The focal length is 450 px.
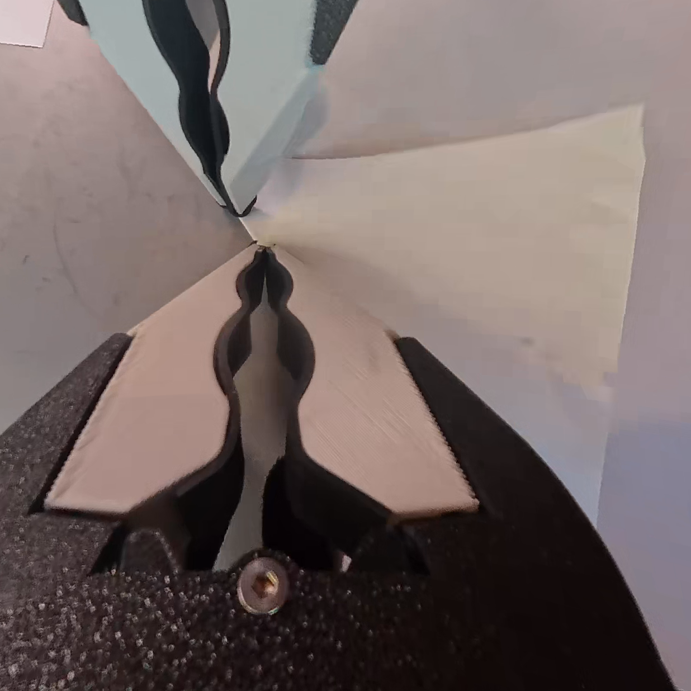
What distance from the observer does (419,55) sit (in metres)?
0.159

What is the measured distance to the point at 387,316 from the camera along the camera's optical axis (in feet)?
0.510

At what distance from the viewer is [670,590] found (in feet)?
0.532

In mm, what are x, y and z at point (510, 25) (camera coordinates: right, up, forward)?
(57, 117, 164)

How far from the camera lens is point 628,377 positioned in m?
0.164

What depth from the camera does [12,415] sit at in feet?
0.456

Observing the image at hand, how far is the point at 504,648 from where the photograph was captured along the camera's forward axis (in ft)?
0.178

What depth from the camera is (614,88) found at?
16.7cm

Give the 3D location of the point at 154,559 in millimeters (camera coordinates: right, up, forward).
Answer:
(-25, -27, 57)

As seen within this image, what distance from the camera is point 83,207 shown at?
0.470 feet

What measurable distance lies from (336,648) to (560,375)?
0.131m

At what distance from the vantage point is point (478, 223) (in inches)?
6.30

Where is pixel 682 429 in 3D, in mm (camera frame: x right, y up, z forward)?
(101, -23, 165)
